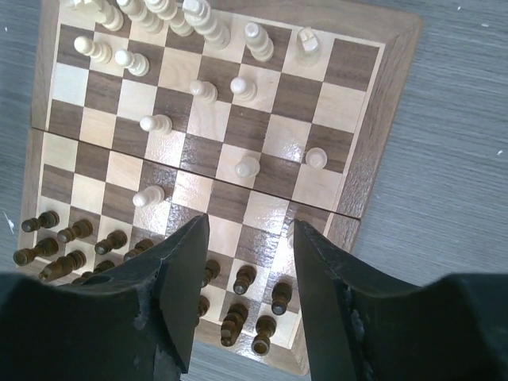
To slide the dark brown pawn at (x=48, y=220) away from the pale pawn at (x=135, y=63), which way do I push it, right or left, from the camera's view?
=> left
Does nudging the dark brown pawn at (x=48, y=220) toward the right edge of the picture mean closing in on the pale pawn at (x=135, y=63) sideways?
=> yes
